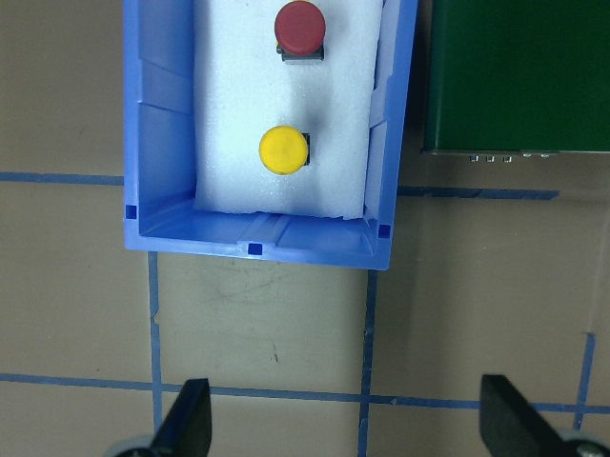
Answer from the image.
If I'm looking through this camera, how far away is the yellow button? It's roughly 344 mm from the lens.
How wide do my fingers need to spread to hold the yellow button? Around 37 mm, I'd say.
